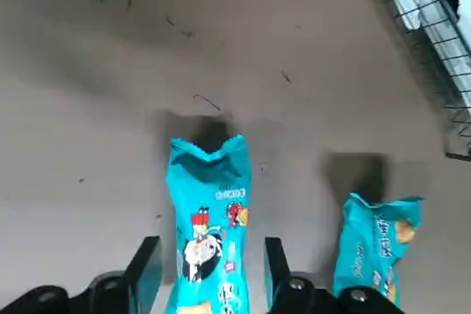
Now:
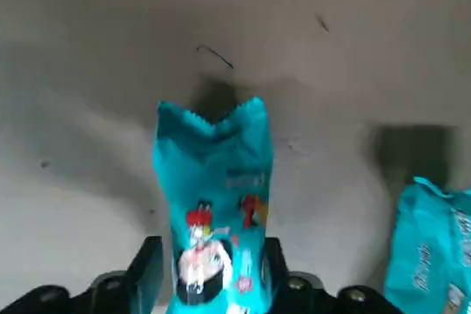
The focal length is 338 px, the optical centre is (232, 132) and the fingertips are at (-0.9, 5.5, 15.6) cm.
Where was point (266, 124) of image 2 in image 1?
[247, 153]
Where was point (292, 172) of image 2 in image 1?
[264, 187]
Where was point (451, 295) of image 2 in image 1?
[374, 278]
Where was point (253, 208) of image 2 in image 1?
[237, 212]
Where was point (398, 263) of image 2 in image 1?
[342, 257]
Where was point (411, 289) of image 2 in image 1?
[351, 276]
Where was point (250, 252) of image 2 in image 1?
[234, 244]
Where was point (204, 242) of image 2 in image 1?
[202, 236]
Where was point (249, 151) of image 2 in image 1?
[234, 172]
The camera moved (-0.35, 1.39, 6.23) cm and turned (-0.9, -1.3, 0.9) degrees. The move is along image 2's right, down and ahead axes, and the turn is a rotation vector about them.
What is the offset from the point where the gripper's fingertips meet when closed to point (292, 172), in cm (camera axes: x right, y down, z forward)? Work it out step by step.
Match in image 1: (264, 187)
Lens distortion: small
Corrected for the turn = (264, 187) rotated by (0.9, 1.3, -0.9) degrees = (272, 181)
Shift in x = 272 - 292 = -20 px
Pixels from centre = 272 - 232 = 40 px
Depth = (focal length × move right - pixels from centre × move ahead) / shift = (338 × (-0.35) - 40 × 6.23) / (-20) = (-118.3 - 249.2) / (-20) = -367.5 / (-20) = 18.4 cm
Right of the camera = (x - centre x) × depth / focal length = (292 - 232) × 18.4 / 338 = 3.3 cm
Down from the camera = (y - centre y) × depth / focal length = (172 - 132) × 18.4 / 338 = 2.2 cm
From the fingertips = (right, down, depth) - fingertips = (3.3, 2.2, 18.4) - (-0.9, 5.5, 15.6) = (4.2, -3.3, 2.8) cm
If I closed now, would that point be between the fingertips? no
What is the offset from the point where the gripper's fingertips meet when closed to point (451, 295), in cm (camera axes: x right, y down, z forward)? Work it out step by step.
Match in image 1: (374, 278)
Lens distortion: small
Corrected for the turn = (374, 278) rotated by (0.9, 1.3, -0.9) degrees = (384, 271)
Shift in x = 384 - 451 = -67 px
Pixels from centre = 384 - 232 = 152 px
Depth = (focal length × move right - pixels from centre × move ahead) / shift = (338 × (-0.35) - 152 × 6.23) / (-67) = (-118.3 - 946.96) / (-67) = -1065.26 / (-67) = 15.9 cm
Right of the camera = (x - centre x) × depth / focal length = (451 - 232) × 15.9 / 338 = 10.3 cm
Down from the camera = (y - centre y) × depth / focal length = (295 - 132) × 15.9 / 338 = 7.7 cm
From the fingertips = (right, down, depth) - fingertips = (10.3, 7.7, 15.9) - (-0.9, 5.5, 15.6) = (11.2, 2.2, 0.3) cm
If I closed now, would that point be between the fingertips? no
